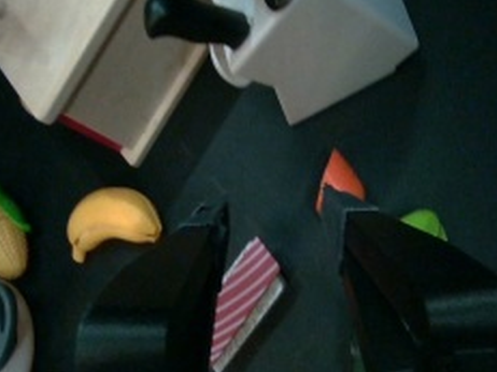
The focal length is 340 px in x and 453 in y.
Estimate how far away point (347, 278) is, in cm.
12.2
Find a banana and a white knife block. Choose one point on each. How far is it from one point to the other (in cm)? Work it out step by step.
Banana: at (104, 213), depth ~ 28.4 cm
White knife block: at (347, 24), depth ~ 19.1 cm
Offset in the image plane ~ 20.1 cm
Depth offset = 28.4 - 19.1 = 9.3 cm
Straight-line distance = sqrt(offset in the image plane**2 + depth offset**2) = sqrt(20.1**2 + 9.3**2) = 22.1 cm
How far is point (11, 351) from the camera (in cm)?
28.2
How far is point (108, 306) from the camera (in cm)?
7.6
